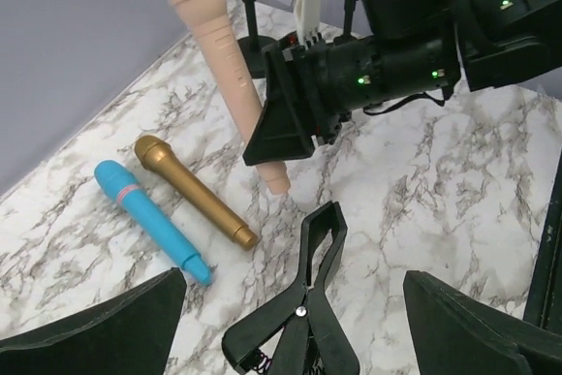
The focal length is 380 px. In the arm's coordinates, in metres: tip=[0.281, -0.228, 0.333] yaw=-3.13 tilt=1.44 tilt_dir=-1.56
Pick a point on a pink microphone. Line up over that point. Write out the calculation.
Pink microphone: pixel (203, 15)
Spot straight below the gripper: (296, 282)
Offset right in the picture ≈ -0.085 m
Offset up in the picture ≈ 0.261 m
Picture right, in the arm's axes = (cos(yaw), sin(yaw)) = (cos(-3.13), sin(-3.13)) = (-1.000, -0.012)
Picture up, in the arm's axes = (-sin(yaw), cos(yaw)) = (0.012, -1.000)
Move = offset right * picture right + offset up * picture up = -0.085 * (-1.000, -0.012) + 0.261 * (0.012, -1.000) = (0.088, -0.260) m
Goal = tip + move = (0.281, -0.228) + (0.088, -0.260) = (0.369, -0.488) m
Distance to move = sqrt(0.088^2 + (-0.260)^2) = 0.274 m
Lined up before moving (within 0.02 m)? 0.274 >= 0.02, so no
